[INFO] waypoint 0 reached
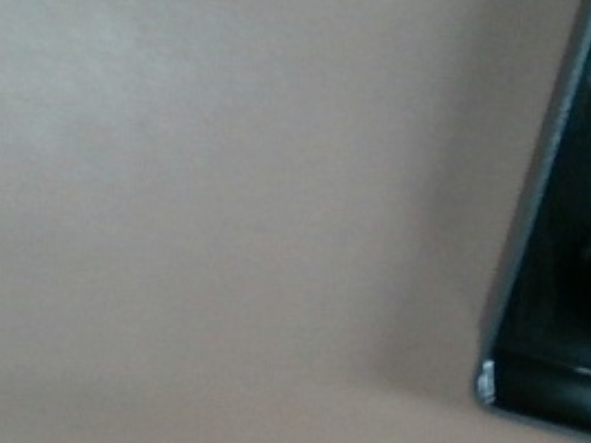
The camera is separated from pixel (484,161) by 46 centimetres.
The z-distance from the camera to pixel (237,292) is 48 centimetres.
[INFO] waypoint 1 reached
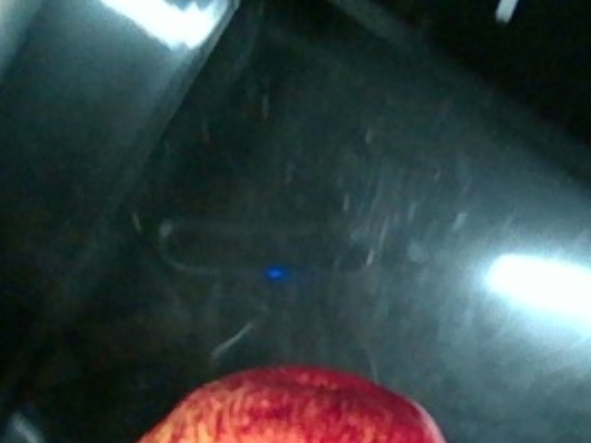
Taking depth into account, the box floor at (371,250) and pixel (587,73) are 7 centimetres apart.
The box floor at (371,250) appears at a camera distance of 23 centimetres.
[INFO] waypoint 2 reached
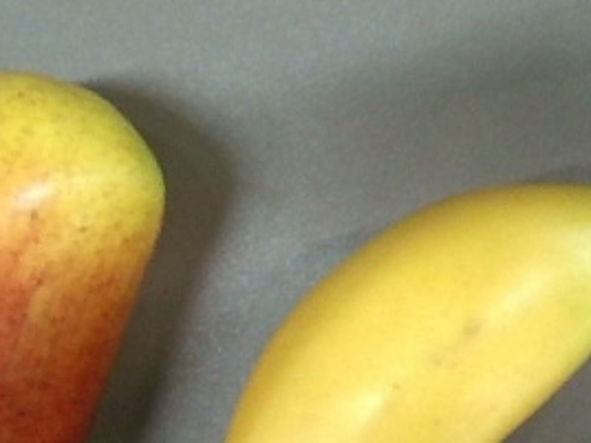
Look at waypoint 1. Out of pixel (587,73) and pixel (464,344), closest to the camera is pixel (587,73).
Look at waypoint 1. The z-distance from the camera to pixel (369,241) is 23 centimetres.
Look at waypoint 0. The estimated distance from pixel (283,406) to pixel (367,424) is 5 centimetres.
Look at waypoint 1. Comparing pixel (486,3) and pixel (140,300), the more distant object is pixel (140,300).
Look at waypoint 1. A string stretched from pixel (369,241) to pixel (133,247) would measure 6 centimetres.
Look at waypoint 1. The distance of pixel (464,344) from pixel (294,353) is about 5 centimetres.
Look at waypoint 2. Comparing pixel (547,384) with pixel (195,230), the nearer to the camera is pixel (547,384).
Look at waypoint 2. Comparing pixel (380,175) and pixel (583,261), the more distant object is pixel (380,175).
